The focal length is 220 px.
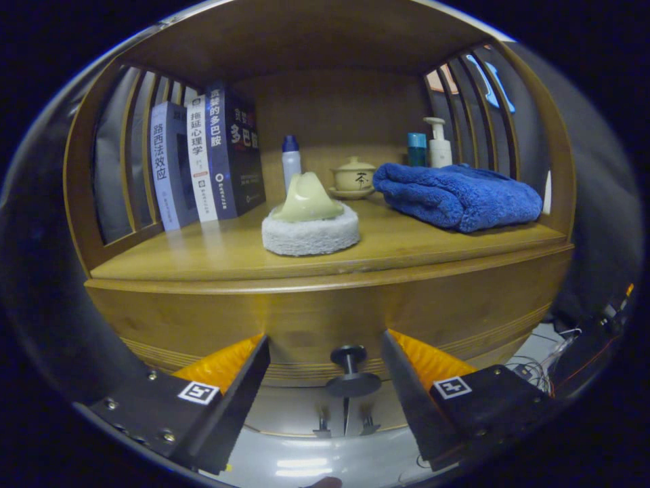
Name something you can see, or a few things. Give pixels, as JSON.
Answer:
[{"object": "knob", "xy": [350, 373]}]

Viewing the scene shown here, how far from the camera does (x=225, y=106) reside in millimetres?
248

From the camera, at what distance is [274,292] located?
12.4 centimetres

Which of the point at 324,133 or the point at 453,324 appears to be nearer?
the point at 453,324

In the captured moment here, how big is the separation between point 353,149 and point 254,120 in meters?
0.236

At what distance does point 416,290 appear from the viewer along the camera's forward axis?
0.413 ft

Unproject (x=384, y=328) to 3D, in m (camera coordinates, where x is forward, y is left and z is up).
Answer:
(0.134, -0.040, -0.064)

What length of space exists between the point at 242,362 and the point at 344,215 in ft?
0.404

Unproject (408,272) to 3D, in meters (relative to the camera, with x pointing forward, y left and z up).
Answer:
(0.128, -0.051, -0.020)

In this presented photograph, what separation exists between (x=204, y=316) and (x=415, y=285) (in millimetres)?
141

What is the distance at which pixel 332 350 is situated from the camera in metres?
0.138

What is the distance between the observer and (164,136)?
22.9 cm

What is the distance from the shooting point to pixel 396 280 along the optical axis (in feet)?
0.408

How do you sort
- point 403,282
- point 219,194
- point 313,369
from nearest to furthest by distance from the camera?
1. point 403,282
2. point 313,369
3. point 219,194

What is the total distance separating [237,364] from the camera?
96 mm

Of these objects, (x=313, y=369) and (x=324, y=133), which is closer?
(x=313, y=369)

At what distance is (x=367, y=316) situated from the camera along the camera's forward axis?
130 mm

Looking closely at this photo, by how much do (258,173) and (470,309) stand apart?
434 mm
